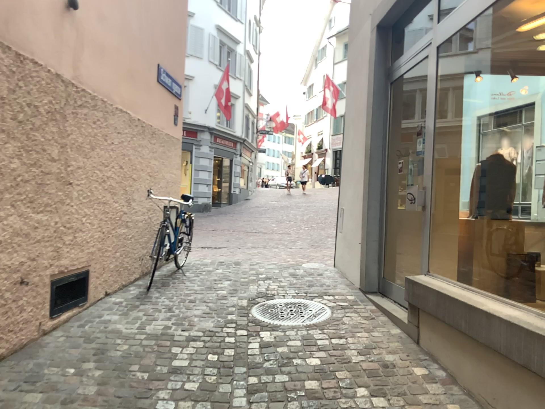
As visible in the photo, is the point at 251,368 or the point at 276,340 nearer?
the point at 251,368

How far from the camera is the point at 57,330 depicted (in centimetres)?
342

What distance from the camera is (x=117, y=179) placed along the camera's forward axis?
4441mm

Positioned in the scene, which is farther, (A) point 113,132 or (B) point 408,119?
(B) point 408,119

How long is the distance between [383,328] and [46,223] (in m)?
2.67

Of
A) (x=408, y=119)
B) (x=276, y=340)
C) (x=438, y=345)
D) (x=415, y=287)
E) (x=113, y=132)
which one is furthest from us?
(x=408, y=119)

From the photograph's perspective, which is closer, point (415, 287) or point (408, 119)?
point (415, 287)

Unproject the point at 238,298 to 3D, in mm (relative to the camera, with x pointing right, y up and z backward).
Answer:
(-298, -941, -4551)

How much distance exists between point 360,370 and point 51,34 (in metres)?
3.12

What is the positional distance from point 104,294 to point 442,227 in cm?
350

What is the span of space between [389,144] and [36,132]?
10.4 ft

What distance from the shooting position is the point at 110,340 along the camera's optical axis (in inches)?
129

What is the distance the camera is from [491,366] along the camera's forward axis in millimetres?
2254

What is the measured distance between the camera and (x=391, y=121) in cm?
462

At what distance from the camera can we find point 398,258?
458 centimetres

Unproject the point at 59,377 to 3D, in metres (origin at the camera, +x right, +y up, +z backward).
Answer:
(-1.23, -1.01, -2.66)

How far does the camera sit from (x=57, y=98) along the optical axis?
3.33m

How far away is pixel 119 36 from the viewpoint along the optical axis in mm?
4359

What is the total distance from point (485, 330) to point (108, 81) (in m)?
3.64

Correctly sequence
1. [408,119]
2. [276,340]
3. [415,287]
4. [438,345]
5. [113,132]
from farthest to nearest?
[408,119] > [113,132] > [276,340] > [415,287] > [438,345]

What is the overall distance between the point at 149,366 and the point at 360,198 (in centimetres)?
280

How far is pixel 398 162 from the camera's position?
4.64 m

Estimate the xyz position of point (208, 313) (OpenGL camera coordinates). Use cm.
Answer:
(-53, -97, -406)
